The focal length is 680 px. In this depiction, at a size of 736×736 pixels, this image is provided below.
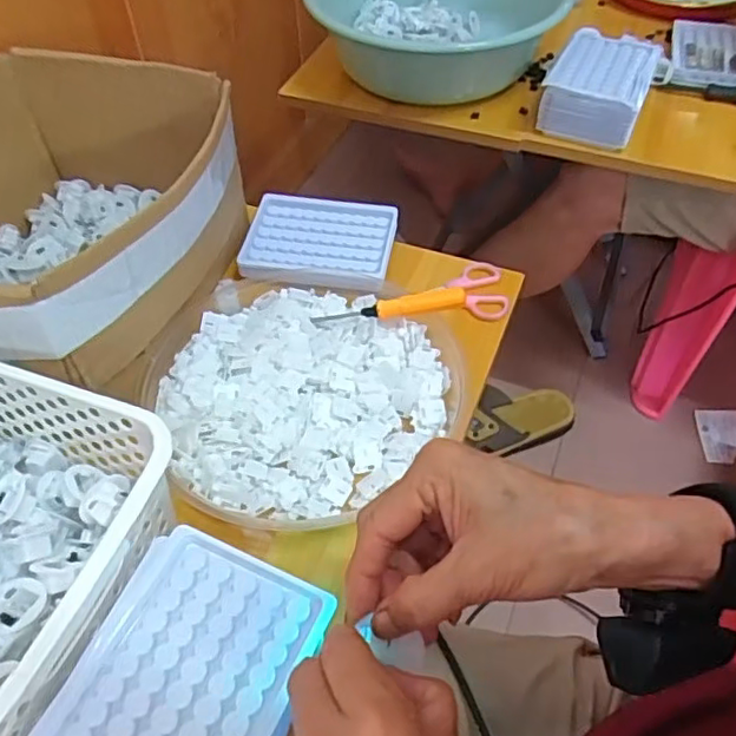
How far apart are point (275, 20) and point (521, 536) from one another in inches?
41.69

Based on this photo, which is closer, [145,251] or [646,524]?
[646,524]

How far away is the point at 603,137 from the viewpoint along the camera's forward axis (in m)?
0.721

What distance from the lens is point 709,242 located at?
87.6 cm

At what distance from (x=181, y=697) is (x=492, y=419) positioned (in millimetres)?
771

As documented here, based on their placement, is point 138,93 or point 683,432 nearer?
point 138,93

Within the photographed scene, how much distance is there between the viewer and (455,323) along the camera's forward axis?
0.567 metres

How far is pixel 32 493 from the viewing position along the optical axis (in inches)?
16.54

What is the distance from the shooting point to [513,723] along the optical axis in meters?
0.432

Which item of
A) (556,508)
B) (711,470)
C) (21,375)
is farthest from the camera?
(711,470)

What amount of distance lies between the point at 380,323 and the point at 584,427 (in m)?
0.659

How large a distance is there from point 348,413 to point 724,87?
2.037ft

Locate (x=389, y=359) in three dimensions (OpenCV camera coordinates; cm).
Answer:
(1.7, -0.7, 52.9)

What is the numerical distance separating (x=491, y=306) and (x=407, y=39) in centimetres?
45.2

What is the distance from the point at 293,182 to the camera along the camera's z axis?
1.440 meters

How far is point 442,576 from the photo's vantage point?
0.269 metres

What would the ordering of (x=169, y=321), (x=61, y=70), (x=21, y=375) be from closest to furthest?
(x=21, y=375) → (x=169, y=321) → (x=61, y=70)

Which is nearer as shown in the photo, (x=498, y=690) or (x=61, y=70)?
(x=498, y=690)

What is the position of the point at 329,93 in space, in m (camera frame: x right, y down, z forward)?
(-0.044, -0.315, 0.786)

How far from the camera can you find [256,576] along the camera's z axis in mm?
356

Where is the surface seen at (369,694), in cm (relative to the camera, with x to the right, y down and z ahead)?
(0.1, 10.4, 21.8)

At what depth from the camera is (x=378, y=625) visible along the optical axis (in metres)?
0.284

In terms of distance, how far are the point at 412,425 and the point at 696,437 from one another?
2.466ft
